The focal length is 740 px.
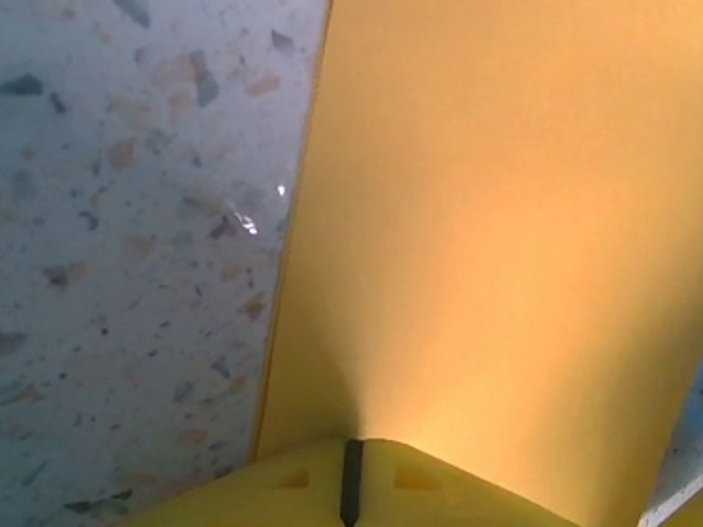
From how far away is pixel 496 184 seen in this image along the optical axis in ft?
0.295

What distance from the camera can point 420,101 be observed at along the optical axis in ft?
0.251

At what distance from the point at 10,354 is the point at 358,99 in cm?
3.9

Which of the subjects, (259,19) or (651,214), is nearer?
(259,19)

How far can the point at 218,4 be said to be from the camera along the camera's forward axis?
59 mm

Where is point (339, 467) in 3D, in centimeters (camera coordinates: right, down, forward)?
(-0.1, 2.2, 8.3)

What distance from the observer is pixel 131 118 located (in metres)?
0.059

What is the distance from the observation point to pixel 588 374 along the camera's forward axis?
0.412ft

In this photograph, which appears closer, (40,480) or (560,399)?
(40,480)

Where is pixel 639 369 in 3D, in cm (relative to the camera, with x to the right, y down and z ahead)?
(5.2, 1.9, 13.6)

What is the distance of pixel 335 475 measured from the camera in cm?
8.1

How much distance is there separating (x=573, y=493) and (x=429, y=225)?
0.264 feet

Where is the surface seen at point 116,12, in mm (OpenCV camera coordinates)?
(-18, -19, 55)

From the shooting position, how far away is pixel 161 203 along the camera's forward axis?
0.064 meters

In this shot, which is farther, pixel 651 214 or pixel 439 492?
pixel 651 214

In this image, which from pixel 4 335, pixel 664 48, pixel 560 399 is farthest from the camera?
pixel 560 399

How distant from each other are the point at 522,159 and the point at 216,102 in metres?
0.043

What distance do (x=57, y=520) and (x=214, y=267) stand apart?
1.15 inches

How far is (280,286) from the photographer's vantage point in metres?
0.076

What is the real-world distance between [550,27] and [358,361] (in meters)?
0.045

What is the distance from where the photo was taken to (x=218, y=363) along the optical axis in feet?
0.250

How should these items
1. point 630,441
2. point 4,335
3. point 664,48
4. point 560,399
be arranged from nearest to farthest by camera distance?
point 4,335 < point 664,48 < point 560,399 < point 630,441
